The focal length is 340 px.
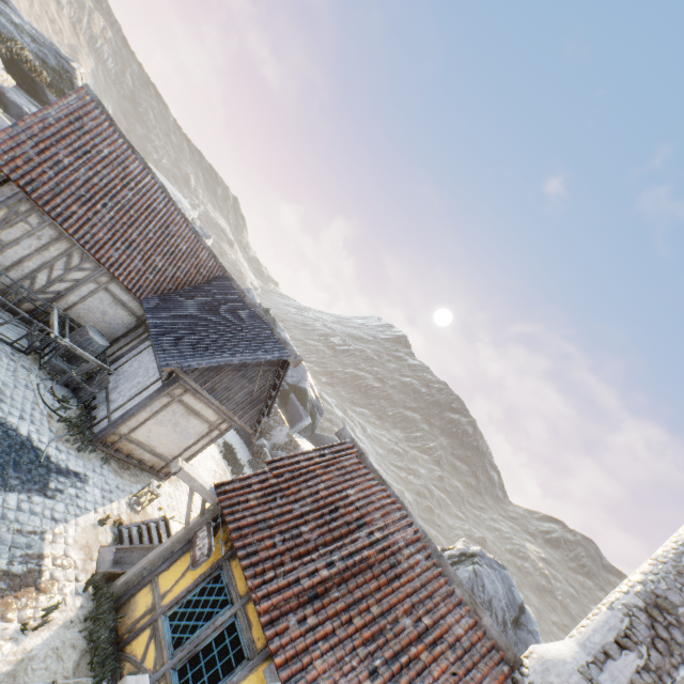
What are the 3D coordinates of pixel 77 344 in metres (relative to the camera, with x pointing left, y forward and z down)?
(8.48, 10.97, 0.09)

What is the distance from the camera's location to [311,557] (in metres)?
6.37

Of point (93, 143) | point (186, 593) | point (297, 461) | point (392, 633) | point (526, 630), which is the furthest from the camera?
point (526, 630)

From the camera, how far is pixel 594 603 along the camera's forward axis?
75.6 meters

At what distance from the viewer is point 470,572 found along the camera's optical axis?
12414 millimetres

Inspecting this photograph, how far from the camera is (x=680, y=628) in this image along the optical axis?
17.4 ft

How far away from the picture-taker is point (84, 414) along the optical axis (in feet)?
32.6

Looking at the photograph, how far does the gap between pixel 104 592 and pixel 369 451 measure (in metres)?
60.5

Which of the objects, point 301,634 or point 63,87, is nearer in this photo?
point 301,634

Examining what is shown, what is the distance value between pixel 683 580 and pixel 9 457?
41.7 ft

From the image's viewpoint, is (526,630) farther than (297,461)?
Yes

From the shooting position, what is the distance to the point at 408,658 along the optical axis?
221 inches

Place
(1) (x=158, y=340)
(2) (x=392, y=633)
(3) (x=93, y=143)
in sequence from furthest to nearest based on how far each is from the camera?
(3) (x=93, y=143) > (1) (x=158, y=340) > (2) (x=392, y=633)

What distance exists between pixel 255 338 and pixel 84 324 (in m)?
5.86

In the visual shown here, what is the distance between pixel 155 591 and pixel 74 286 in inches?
367

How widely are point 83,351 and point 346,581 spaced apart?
10529mm

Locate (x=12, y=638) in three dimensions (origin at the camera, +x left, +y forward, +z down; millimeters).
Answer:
(4956, 5141, 4458)

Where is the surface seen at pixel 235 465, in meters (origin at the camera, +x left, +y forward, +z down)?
(5.69, 18.30, 6.60)

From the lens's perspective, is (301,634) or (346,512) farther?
(346,512)

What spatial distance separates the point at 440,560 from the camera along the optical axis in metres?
7.11

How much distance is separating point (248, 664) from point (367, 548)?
2.64 meters

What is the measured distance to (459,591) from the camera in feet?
22.0

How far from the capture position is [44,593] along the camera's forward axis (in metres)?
5.95
